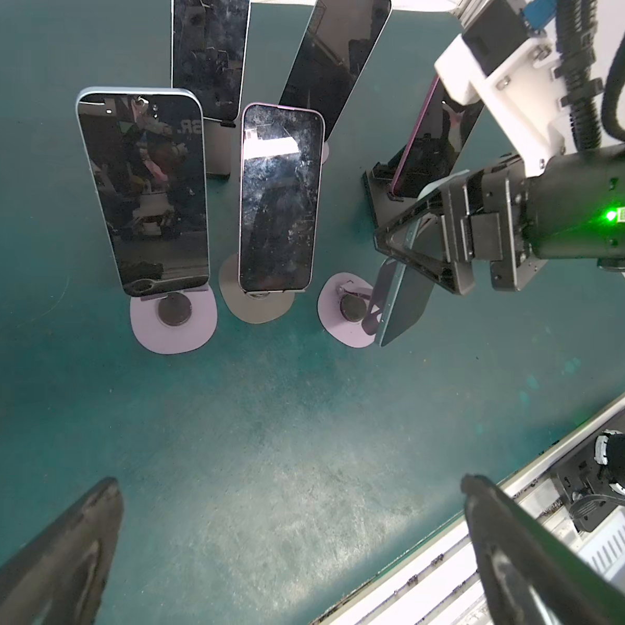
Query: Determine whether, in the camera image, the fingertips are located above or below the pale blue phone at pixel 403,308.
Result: below
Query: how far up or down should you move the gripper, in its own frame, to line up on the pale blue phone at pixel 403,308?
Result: down 5.9 cm
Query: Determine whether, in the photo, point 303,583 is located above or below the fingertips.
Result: below
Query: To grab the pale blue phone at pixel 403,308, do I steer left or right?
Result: right
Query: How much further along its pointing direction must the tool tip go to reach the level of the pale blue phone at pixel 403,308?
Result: 21.3 cm
